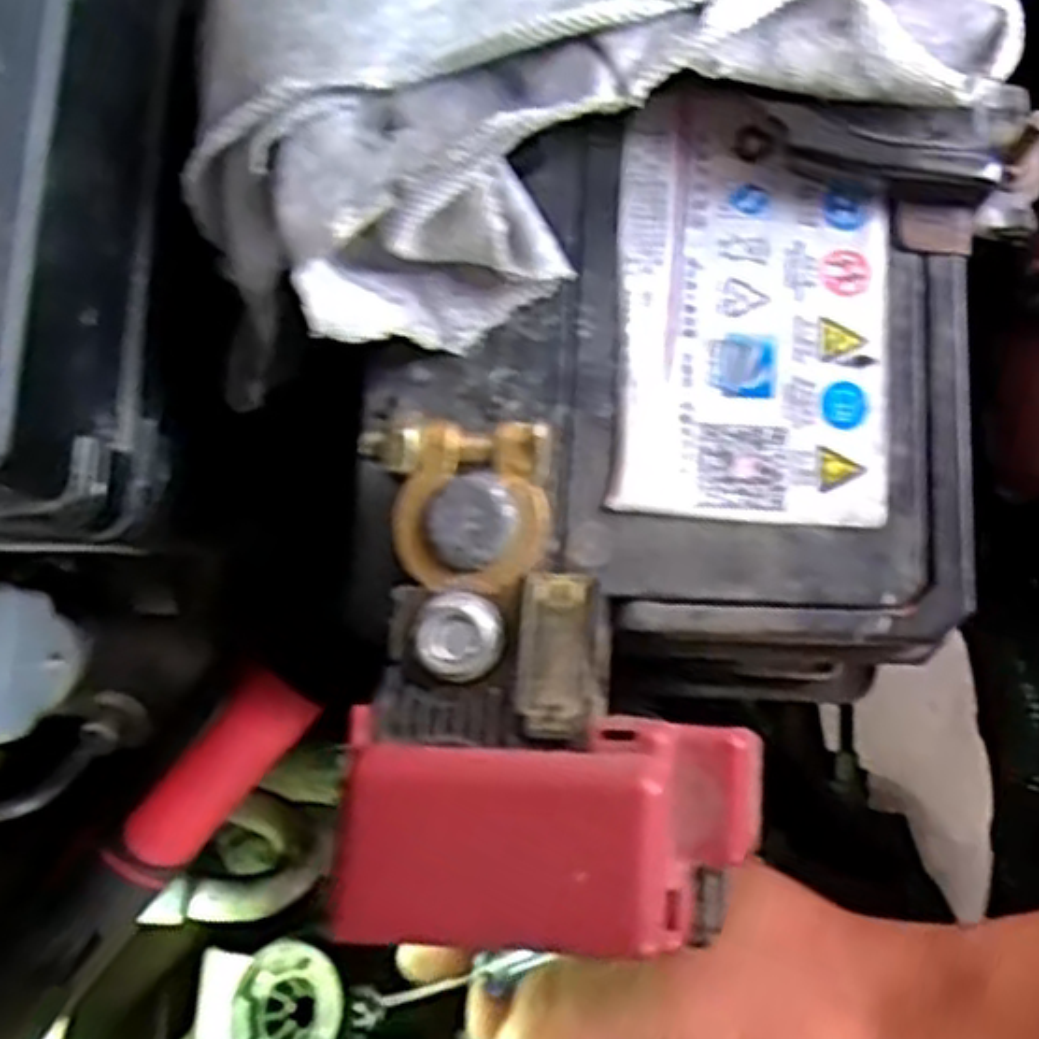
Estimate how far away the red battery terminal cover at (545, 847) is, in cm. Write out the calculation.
Endpoints: (340, 826), (757, 845)
Physical size ≈ 6.7 cm
Apparent size = √((757 − 340)² + (845 − 826)²) = 417 px
Focal length ≈ 1170 px
Depth = focal length × physical size / apparent size = 1170 × 6.7 / 417 = 18.8 cm
